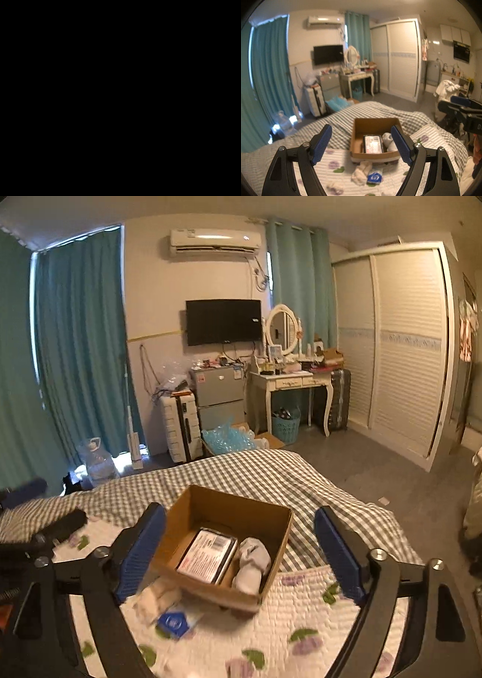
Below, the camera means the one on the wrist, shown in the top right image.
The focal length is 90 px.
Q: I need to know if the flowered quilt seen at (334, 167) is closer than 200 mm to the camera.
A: No.
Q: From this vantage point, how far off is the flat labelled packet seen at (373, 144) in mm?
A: Approximately 360 mm.
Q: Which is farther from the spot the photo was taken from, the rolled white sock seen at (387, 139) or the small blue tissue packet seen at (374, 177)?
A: The rolled white sock.
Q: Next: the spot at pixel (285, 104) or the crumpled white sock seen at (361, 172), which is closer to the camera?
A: The crumpled white sock seen at (361, 172).
